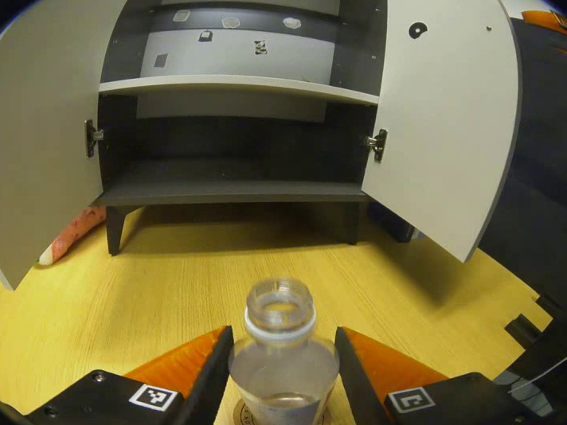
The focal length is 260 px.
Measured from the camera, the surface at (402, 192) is 322 mm away.
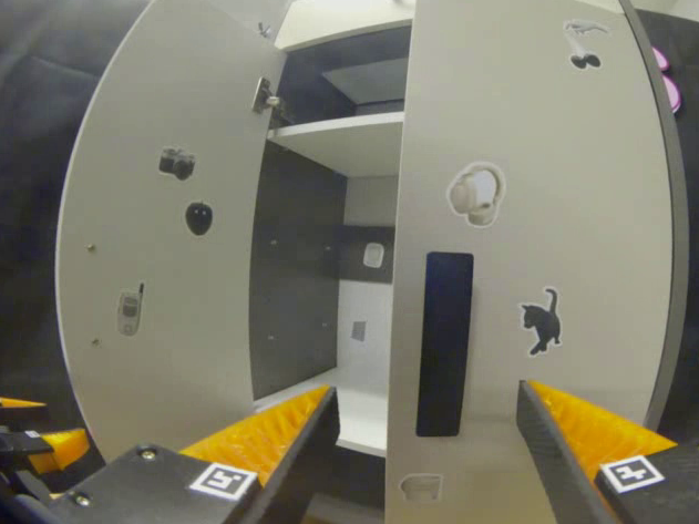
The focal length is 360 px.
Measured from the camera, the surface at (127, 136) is 291 mm away.
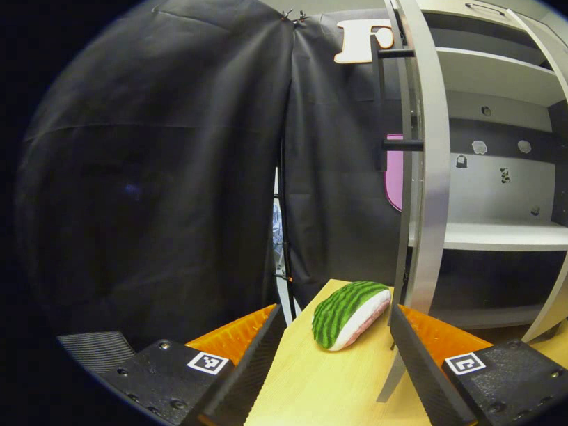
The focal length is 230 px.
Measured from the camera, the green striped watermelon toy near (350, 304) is 456 mm away.
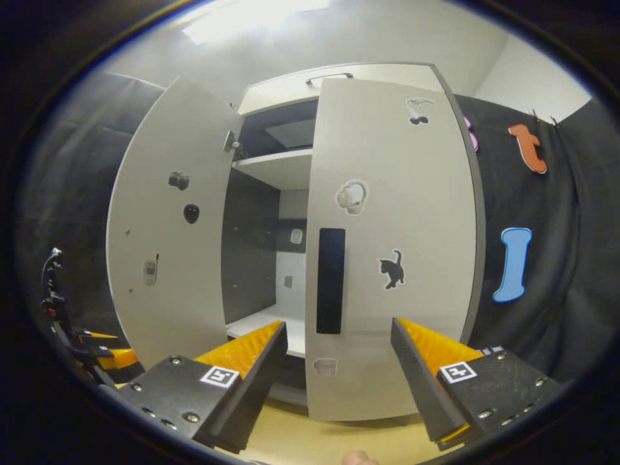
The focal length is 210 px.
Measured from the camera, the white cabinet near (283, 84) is 438 mm away.
